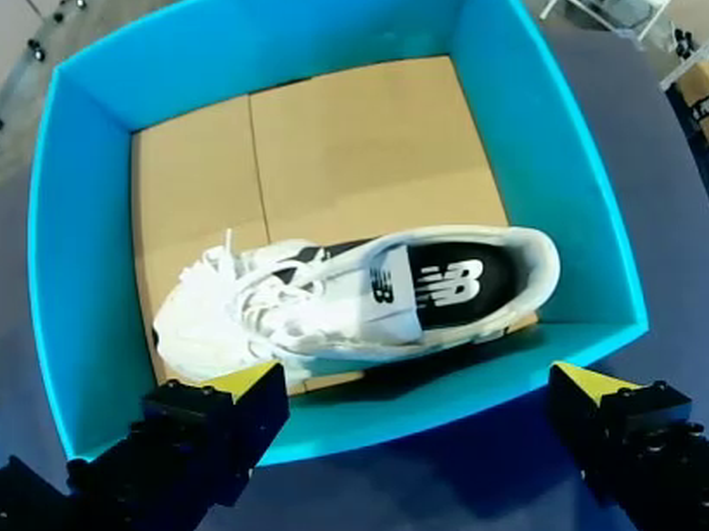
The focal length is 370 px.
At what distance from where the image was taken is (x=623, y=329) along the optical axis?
0.16 meters

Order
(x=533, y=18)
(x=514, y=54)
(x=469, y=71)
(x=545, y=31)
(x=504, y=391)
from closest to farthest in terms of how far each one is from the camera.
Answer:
(x=504, y=391) → (x=514, y=54) → (x=469, y=71) → (x=545, y=31) → (x=533, y=18)

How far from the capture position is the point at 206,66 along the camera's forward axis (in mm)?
271

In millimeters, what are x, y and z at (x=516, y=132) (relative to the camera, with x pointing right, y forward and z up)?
(123, 249, 103)

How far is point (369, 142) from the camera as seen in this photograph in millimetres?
318

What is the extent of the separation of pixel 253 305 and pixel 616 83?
0.47 m

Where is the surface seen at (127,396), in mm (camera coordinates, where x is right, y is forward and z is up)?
(-194, 248, -111)

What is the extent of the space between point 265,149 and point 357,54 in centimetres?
12.6

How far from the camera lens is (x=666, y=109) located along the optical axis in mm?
320

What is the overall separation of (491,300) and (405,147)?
6.21 inches

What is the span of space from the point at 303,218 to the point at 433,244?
0.407ft

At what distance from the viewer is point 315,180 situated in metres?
0.32

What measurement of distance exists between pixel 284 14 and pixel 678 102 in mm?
1336

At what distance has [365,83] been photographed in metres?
0.33

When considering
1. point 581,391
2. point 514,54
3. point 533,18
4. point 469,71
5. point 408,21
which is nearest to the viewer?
point 581,391

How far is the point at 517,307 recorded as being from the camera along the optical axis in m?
0.20

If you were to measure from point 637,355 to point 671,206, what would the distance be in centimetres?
18.6

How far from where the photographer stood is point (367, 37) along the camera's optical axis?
11.20 inches

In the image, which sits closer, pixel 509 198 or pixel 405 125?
pixel 509 198

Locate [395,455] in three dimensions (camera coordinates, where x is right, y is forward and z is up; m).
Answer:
(0.029, 0.286, -0.166)

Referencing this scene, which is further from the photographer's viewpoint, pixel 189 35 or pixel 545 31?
pixel 545 31

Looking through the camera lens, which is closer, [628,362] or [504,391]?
[504,391]

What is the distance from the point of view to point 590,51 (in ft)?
1.09
